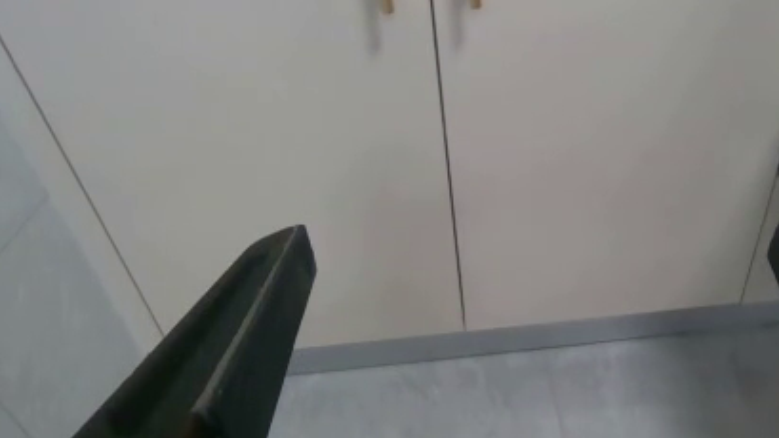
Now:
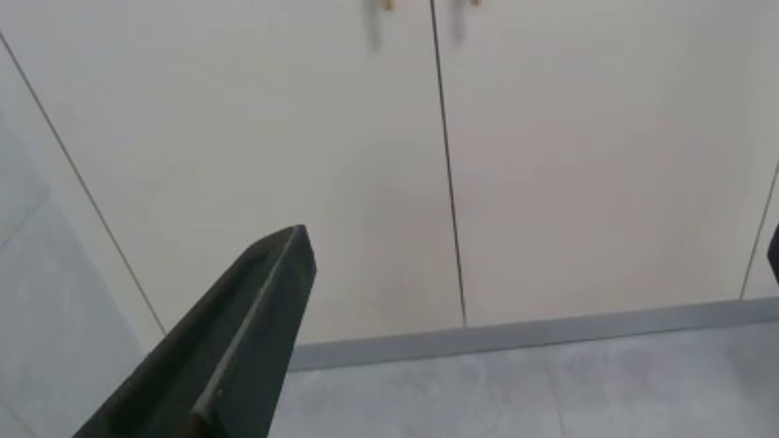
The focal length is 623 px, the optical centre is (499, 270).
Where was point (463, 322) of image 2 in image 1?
[463, 326]
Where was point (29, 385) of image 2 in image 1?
[28, 389]
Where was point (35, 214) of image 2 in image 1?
[34, 217]
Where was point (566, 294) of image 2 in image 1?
[566, 297]
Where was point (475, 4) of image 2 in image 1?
[475, 7]
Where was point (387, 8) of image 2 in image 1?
[387, 12]
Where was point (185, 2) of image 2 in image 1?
[185, 6]
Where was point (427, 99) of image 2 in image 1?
[427, 103]
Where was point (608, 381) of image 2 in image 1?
[607, 385]
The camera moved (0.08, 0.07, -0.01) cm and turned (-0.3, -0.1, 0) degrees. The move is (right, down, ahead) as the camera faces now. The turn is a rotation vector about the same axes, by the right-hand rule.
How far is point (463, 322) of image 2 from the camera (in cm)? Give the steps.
In image 1: (463, 326)
Lens distortion: small
Without the rotation = (463, 326) rotated by (0.3, 0.1, 0) degrees = (464, 323)
Parallax in x = 464 - 463 = 1 px, too small to triangulate
Estimated depth ~ 86.9 cm
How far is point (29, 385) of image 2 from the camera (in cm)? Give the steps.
In image 1: (28, 389)
Lens distortion: small
Without the rotation = (28, 389) rotated by (0.3, 0.1, 0) degrees = (30, 385)
Parallax in x = 30 - 29 = 1 px, too small to triangulate
Estimated depth ~ 61.5 cm
